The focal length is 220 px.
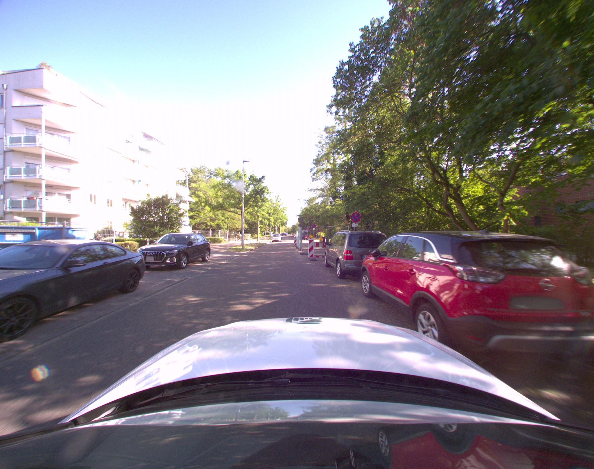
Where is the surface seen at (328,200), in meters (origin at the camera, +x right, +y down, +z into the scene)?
(3.09, -3.60, 24.66)

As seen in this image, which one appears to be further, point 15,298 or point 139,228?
point 139,228

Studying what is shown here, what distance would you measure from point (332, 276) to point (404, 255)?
4415 millimetres

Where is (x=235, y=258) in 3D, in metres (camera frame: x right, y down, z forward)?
(-4.33, 1.66, 14.61)

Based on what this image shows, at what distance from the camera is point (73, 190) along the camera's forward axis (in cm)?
2261

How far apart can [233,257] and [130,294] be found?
920 centimetres

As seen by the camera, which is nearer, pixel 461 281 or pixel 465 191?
pixel 461 281

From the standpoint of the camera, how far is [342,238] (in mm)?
7250

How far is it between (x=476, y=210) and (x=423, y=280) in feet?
38.8

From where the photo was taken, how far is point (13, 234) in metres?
10.7

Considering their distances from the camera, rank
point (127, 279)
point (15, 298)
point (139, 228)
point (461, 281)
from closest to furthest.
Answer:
1. point (461, 281)
2. point (15, 298)
3. point (127, 279)
4. point (139, 228)

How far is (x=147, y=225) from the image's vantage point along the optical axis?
63.6ft

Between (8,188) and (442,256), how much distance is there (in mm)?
33397

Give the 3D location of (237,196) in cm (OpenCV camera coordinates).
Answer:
(-679, -383, 2350)

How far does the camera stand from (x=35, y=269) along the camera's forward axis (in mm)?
4014

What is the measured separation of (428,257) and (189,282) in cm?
718

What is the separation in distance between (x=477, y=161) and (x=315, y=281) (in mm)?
5054

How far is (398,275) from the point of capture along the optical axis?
11.9 ft

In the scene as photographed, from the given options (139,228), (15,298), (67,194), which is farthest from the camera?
(67,194)

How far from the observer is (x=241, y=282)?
712 centimetres

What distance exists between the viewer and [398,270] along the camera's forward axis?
12.0ft

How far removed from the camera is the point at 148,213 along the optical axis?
1949cm
